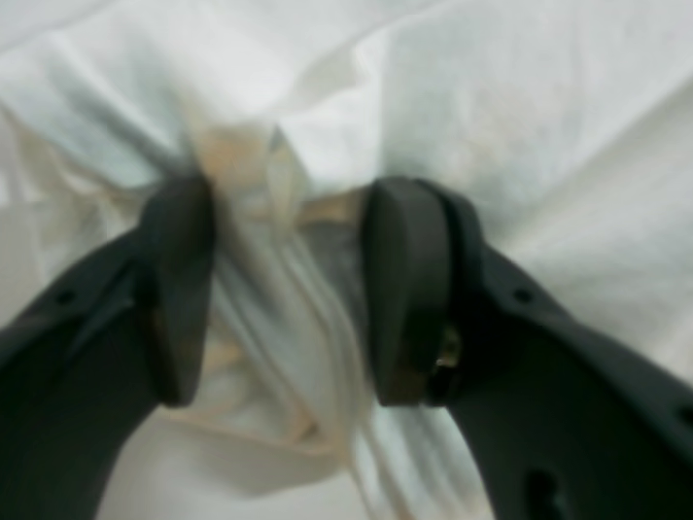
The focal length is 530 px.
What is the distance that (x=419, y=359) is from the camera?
89 mm

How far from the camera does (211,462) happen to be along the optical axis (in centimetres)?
13.8

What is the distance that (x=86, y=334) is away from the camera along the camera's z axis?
74mm

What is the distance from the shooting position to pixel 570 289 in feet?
0.40

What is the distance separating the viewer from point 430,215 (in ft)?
0.30

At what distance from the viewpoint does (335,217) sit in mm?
111

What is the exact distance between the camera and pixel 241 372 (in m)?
0.12

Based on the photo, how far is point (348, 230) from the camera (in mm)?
112
